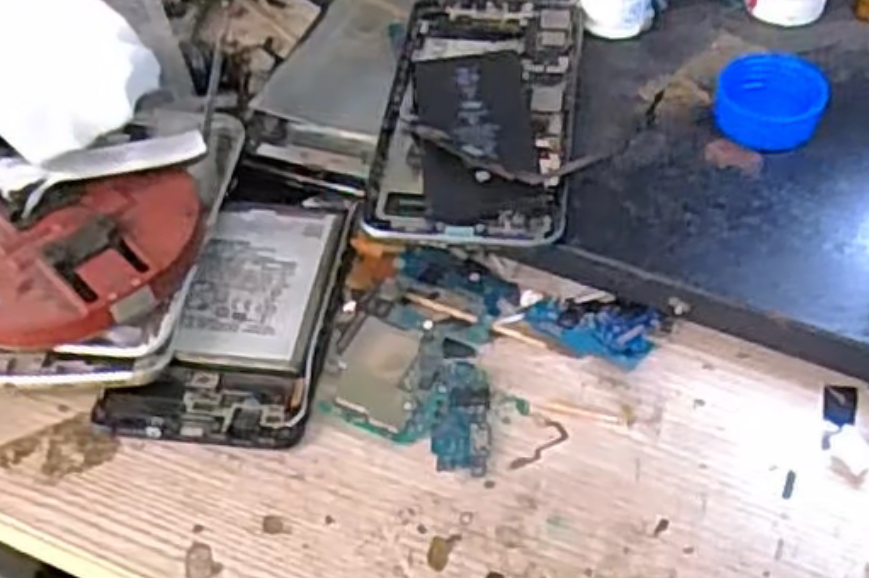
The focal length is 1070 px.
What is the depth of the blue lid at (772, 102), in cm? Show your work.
Endpoints: (713, 100), (829, 100)
Real size ≈ 4.5 cm
Size in the image = 829 - 713 = 116 px
Depth = focal length · real size / size in the image = 1070 · 4.5 / 116 = 41.5 cm
